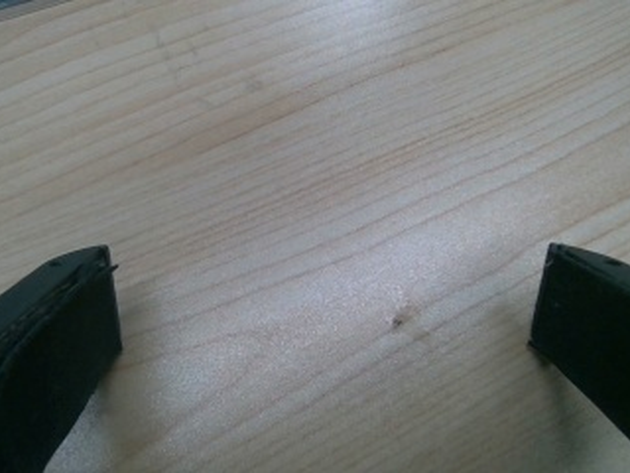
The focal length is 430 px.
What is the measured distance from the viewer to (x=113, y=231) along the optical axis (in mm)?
107

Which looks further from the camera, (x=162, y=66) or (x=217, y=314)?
(x=162, y=66)

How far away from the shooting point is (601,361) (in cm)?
7.5

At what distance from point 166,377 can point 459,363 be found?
0.066 m

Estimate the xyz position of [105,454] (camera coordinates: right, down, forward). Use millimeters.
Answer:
(-44, 46, 85)

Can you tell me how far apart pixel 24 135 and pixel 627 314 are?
148 mm

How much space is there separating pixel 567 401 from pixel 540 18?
124 millimetres

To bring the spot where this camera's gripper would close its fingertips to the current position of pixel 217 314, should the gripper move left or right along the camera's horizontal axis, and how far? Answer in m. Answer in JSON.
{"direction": "left", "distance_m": 0.023}

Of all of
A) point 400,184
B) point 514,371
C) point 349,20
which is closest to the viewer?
point 514,371

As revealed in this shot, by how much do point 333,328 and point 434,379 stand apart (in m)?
0.024

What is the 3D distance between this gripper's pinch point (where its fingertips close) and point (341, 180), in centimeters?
2.4

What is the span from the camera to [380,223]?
4.44 inches

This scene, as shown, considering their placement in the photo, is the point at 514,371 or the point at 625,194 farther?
the point at 625,194

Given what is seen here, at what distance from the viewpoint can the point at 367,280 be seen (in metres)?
0.106

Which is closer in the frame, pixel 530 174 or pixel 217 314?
pixel 217 314

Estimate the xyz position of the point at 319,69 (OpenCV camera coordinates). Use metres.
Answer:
(0.001, -0.052, 0.135)

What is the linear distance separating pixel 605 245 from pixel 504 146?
0.118 ft

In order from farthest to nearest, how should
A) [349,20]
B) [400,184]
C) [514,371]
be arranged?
[349,20] → [400,184] → [514,371]

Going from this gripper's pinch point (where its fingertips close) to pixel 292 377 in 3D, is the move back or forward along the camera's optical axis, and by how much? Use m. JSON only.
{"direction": "back", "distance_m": 0.019}

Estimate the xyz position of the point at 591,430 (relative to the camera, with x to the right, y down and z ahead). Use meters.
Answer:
(0.058, 0.041, 0.094)

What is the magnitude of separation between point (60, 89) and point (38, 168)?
0.096 ft

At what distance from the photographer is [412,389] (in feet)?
0.313

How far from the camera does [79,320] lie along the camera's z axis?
0.070 m

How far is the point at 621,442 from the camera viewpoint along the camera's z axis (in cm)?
9.3

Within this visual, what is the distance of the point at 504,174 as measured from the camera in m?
0.122

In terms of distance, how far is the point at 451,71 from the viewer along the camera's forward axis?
13.8 cm

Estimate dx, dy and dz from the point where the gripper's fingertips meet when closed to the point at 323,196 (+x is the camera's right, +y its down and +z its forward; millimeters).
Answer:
(2, -18, 2)
